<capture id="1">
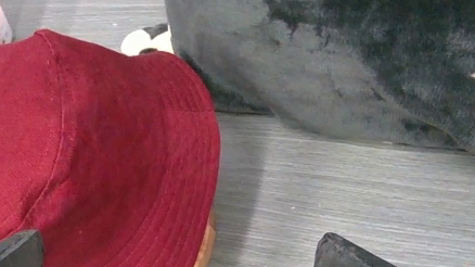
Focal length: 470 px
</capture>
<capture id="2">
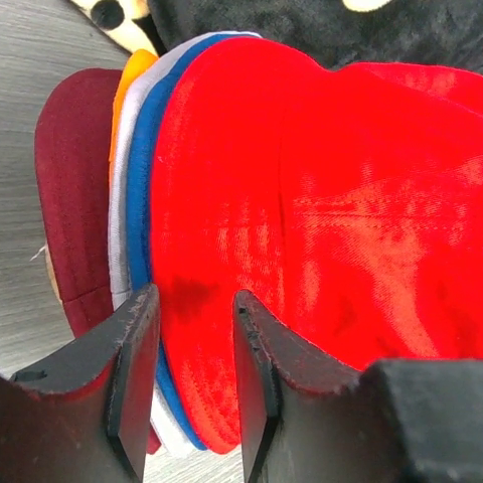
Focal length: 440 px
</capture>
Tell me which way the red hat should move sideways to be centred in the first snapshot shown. Right.
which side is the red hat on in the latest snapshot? Right.
